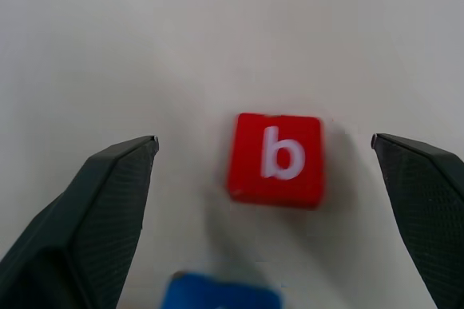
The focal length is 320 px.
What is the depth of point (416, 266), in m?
0.08
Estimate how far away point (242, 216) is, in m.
0.11
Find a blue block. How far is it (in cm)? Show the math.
Location: (220, 298)
Edge pixels: (164, 292), (277, 292)
Size in pixels = 277 − 164 = 113 px
Actual size ≈ 3.3 cm
Distance = focal length × actual size / size in pixels = 320 × 3.3 / 113 = 9.3 cm
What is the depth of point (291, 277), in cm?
9.7
